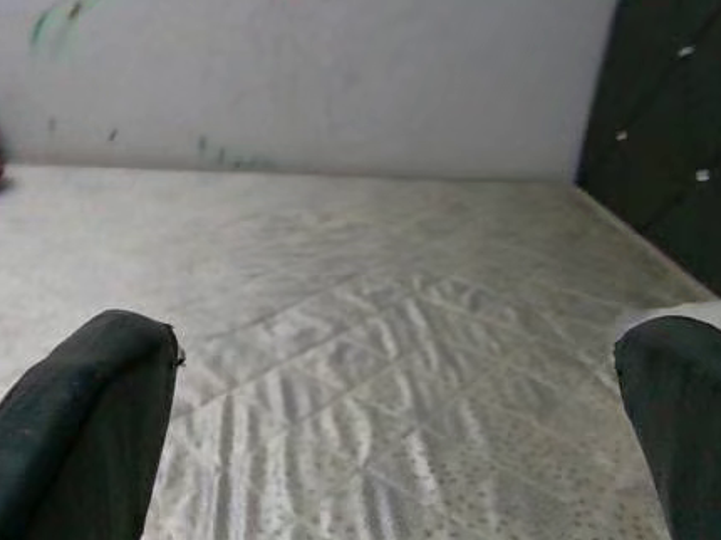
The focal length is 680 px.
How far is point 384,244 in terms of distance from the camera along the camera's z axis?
1199 mm

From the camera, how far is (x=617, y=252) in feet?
4.112

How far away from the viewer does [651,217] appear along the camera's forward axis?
128.5 cm

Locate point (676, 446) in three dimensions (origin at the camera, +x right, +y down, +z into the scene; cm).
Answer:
(4.1, 2.3, 9.0)

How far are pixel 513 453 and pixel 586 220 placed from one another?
76.5 centimetres

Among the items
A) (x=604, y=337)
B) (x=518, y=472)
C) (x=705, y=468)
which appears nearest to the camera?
(x=705, y=468)

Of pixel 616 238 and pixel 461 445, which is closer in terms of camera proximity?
pixel 461 445

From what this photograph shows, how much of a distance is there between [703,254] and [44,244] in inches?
42.18

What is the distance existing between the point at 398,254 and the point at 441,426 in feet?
1.491

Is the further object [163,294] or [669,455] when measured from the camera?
[163,294]

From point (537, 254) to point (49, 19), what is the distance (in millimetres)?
1021

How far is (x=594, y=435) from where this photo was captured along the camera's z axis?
774 mm

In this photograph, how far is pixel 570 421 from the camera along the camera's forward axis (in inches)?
31.17

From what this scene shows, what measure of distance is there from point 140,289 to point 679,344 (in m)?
0.959

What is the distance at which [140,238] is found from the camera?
1128 mm

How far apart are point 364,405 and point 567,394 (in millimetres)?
255

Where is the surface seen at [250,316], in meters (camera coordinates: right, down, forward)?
(-0.152, 0.064, 0.939)

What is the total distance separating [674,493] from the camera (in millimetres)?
91

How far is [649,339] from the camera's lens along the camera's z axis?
0.099m

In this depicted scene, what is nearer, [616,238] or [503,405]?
[503,405]

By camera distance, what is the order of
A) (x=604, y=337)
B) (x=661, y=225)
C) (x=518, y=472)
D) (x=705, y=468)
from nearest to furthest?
(x=705, y=468) → (x=518, y=472) → (x=604, y=337) → (x=661, y=225)

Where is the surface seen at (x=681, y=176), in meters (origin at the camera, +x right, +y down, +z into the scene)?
(0.555, -0.160, 1.206)

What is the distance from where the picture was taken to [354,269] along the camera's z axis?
109.9 centimetres
